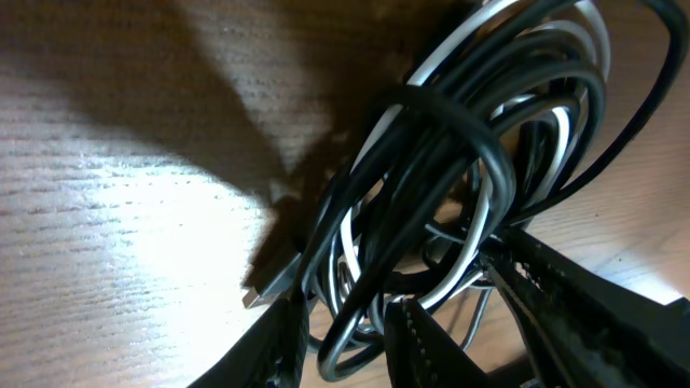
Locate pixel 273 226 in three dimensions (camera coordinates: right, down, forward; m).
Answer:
(-0.025, 0.011, 0.117)

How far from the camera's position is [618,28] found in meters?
0.127

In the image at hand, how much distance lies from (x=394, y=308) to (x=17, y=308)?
10.4 centimetres

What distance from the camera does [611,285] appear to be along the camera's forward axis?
0.382ft

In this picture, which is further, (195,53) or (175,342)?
(175,342)

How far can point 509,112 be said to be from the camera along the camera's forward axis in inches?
3.63

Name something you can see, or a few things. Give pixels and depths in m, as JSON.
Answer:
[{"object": "metal plug", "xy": [270, 282], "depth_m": 0.126}]

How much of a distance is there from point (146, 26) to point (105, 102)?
0.019 meters

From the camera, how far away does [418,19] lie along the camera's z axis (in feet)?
0.302

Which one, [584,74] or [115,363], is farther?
[115,363]

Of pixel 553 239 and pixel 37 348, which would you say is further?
pixel 553 239

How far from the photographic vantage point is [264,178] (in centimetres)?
10.3

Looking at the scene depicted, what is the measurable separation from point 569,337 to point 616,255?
0.887 feet

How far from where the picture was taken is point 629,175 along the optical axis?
0.705ft

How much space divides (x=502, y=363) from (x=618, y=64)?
0.354 metres

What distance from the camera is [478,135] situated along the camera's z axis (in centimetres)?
7.8

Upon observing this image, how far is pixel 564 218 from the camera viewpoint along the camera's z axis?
0.699ft

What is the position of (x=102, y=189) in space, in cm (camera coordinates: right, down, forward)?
(-6.0, -0.1, 8.5)
